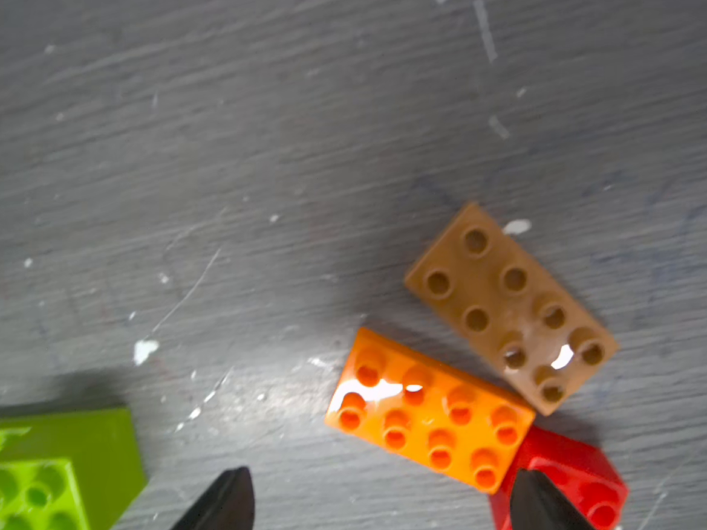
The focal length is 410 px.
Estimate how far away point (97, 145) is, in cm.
13.2
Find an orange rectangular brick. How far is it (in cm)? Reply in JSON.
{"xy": [408, 403], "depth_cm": 12.8}
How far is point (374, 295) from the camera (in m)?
0.135
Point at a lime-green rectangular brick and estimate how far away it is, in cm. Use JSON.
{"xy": [54, 474], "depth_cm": 12.5}
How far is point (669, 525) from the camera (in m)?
0.144
